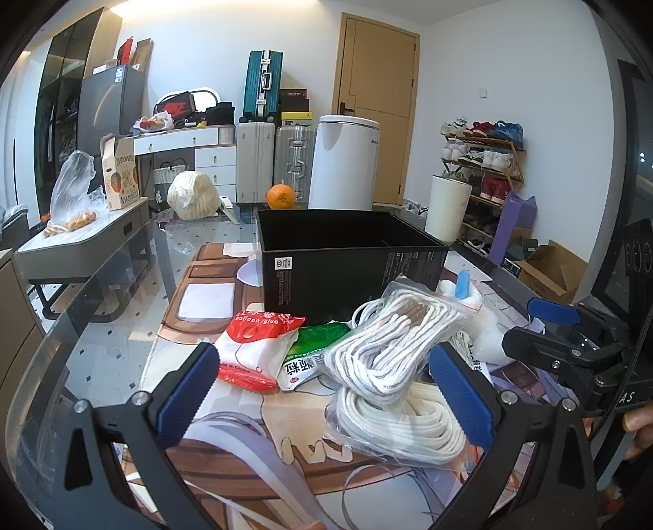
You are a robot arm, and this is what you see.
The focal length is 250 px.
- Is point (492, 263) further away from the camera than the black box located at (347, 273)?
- Yes
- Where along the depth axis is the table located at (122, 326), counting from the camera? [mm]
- 183 mm
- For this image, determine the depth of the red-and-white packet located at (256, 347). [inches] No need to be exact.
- 6 in
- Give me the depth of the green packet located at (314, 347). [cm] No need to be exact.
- 18 cm
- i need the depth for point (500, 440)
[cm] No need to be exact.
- 4 cm
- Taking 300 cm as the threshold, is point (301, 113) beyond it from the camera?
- No
